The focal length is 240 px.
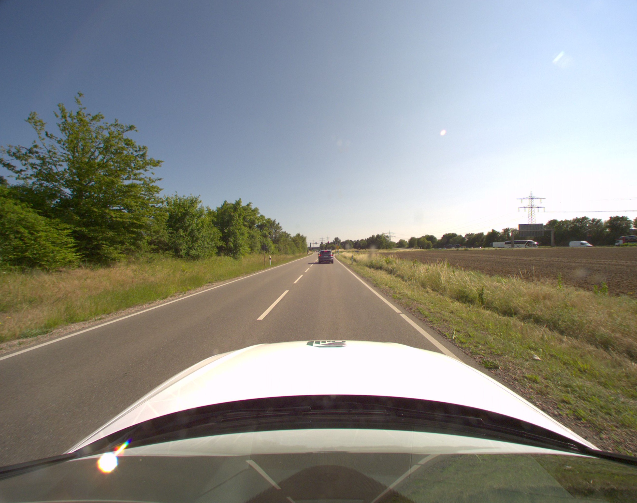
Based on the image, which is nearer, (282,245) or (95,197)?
(95,197)

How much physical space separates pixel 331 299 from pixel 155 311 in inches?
187

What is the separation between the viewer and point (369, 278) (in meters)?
13.0

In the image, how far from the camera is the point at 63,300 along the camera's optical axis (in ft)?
22.8

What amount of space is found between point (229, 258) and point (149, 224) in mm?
10375

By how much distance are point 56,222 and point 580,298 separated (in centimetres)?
1601

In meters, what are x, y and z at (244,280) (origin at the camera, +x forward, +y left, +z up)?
(12.61, 4.16, -1.60)

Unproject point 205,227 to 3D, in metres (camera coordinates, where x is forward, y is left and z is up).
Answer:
(18.71, 9.22, 1.79)

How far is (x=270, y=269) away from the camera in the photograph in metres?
20.6

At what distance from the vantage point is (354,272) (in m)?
16.1

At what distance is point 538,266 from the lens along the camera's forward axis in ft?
58.1

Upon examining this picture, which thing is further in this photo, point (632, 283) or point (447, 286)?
point (632, 283)

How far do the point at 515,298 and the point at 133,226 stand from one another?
1602cm

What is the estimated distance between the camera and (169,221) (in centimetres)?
1675

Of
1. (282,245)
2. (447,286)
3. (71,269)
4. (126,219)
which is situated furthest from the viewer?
(282,245)

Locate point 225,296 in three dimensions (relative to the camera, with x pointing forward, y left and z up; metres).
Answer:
(8.31, 3.38, -1.59)

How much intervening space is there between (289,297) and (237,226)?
18.9 meters

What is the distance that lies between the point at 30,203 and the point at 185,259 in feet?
26.1

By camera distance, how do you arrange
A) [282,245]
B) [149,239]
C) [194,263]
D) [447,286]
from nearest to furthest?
[447,286] < [149,239] < [194,263] < [282,245]

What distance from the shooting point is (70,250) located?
894 centimetres

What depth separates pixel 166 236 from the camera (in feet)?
51.6

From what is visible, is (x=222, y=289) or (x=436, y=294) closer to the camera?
(x=436, y=294)

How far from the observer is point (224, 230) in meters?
23.0
